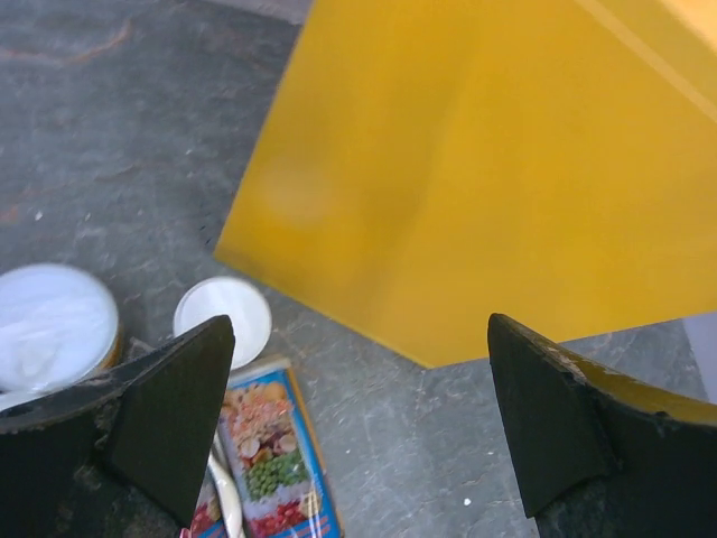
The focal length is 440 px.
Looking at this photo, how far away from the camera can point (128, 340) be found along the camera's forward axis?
1.125 ft

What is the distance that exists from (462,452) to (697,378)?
0.449m

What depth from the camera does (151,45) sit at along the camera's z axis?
0.428m

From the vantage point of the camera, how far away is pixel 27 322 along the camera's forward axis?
0.249 metres

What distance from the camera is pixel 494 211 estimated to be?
0.217m

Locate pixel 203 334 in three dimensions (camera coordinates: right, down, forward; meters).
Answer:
(-0.046, 0.019, 0.124)

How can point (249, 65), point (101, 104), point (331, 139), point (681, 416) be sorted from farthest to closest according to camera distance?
1. point (249, 65)
2. point (101, 104)
3. point (331, 139)
4. point (681, 416)

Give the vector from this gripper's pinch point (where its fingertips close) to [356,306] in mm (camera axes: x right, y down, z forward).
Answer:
(-5, 13, 225)

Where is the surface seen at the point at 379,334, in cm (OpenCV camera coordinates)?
(1.3, 6.3, 41.6)

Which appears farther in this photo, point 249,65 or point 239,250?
point 249,65

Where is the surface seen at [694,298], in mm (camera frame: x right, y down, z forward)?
(168, 15, 221)

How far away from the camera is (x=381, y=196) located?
237 millimetres

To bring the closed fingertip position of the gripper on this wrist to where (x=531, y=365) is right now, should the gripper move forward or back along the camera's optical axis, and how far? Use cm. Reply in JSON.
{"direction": "back", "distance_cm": 4.2}

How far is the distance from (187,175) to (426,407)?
0.320 m

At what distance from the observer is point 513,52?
0.482 feet

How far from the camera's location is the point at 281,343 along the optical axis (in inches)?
15.52

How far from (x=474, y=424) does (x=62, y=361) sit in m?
0.370

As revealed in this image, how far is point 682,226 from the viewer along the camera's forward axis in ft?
0.608

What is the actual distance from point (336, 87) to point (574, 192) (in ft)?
0.367

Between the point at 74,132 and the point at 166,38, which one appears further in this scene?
the point at 166,38

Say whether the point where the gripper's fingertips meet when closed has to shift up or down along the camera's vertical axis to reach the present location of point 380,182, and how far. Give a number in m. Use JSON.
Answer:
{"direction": "up", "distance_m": 0.064}

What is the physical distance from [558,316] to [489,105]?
16.3cm

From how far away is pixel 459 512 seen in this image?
1.369 feet

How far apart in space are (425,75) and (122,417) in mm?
149

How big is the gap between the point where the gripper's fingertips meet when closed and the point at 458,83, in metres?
0.098

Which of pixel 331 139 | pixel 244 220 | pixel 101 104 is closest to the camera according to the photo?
pixel 331 139

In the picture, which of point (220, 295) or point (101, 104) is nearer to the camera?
point (220, 295)
